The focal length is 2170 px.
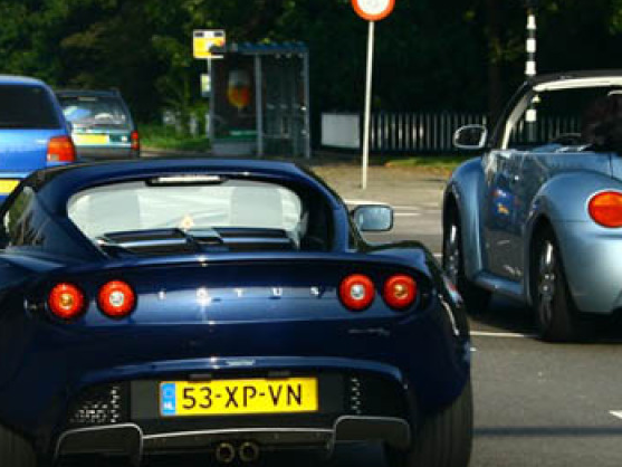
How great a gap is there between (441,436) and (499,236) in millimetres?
6130

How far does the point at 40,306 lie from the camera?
7.77 meters

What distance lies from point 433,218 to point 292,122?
17845 mm

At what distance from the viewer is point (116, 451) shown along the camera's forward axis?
7748 millimetres

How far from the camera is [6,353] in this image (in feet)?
25.8

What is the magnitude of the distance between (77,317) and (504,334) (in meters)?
6.41

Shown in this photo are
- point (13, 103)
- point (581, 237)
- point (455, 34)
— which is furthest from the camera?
point (455, 34)

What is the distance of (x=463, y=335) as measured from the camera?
8293 millimetres

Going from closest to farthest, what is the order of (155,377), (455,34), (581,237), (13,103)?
(155,377), (581,237), (13,103), (455,34)

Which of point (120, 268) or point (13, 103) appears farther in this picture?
point (13, 103)

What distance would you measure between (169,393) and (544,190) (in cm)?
574

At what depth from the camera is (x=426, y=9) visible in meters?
48.6

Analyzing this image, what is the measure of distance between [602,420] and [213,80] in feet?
122

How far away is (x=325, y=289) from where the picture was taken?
7851 millimetres

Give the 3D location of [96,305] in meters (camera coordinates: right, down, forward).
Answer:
(-0.76, 0.26, 7.72)

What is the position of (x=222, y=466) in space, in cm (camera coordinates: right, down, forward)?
(-36, 95, 888)

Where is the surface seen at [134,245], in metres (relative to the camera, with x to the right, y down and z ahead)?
(-0.68, 0.05, 8.41)

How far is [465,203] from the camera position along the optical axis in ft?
49.6

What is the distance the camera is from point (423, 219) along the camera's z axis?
2645 cm

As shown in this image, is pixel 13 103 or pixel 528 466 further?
pixel 13 103

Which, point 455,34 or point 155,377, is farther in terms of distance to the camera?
point 455,34

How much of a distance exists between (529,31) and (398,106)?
19.0 metres

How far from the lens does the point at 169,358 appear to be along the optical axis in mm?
7702
